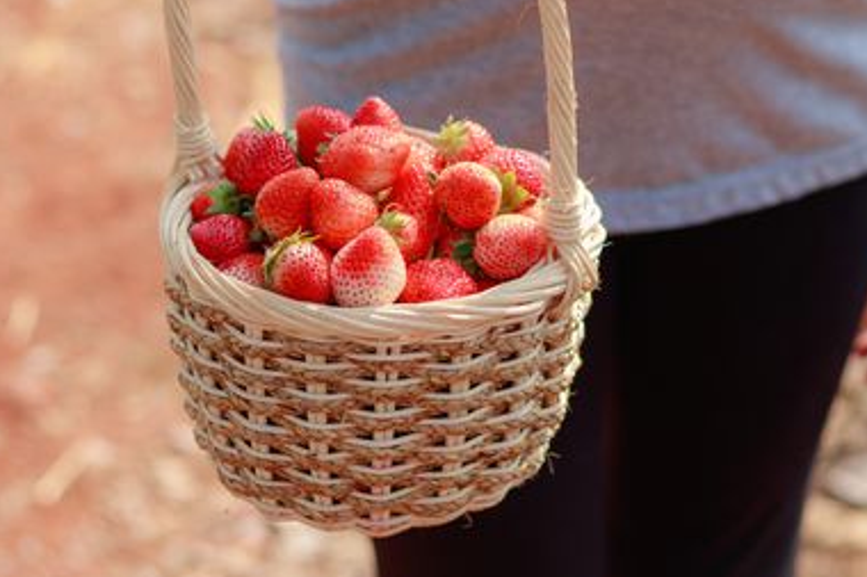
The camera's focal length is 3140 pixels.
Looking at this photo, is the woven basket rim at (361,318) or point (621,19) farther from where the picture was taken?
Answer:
Point (621,19).
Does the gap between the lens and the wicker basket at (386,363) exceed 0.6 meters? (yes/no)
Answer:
Yes.
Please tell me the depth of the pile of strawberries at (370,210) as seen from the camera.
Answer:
1.31 meters.
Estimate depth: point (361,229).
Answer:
1.30 meters.
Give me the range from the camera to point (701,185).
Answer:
1.53 meters.
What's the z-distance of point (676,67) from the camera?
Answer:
1.49 meters.
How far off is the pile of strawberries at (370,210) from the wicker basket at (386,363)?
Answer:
0.08 meters.
